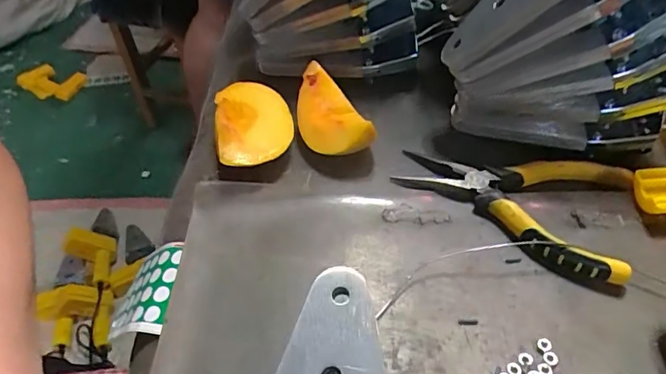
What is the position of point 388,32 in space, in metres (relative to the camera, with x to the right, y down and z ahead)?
(0.043, -0.120, 0.378)

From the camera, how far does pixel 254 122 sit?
349mm

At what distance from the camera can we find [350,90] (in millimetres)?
398

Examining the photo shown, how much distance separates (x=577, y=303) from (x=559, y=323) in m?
0.018

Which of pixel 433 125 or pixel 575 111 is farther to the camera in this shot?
pixel 433 125

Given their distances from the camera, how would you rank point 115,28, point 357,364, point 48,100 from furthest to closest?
point 48,100 → point 115,28 → point 357,364

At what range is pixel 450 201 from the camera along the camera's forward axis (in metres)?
0.329

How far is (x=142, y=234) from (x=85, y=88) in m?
0.670

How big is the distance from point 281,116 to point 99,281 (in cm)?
94.5

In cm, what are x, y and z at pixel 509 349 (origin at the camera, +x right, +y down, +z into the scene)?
(9.6, 8.8, 26.5)

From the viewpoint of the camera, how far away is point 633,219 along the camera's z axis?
31.6 centimetres

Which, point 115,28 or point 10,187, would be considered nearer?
point 10,187

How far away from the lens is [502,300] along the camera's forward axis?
0.282 metres

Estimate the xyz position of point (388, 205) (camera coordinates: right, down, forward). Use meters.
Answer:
(0.037, 0.012, 0.321)

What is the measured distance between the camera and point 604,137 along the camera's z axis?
1.087 feet

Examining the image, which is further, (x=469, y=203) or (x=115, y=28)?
(x=115, y=28)

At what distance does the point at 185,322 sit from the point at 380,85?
239 millimetres

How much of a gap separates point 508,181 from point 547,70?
7.5 cm

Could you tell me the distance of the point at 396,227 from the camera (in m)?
0.317

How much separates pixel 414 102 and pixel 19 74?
1652mm

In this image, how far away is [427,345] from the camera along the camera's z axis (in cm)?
26.6

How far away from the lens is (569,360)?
258 millimetres

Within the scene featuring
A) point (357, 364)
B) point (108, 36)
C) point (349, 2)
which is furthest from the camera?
point (108, 36)
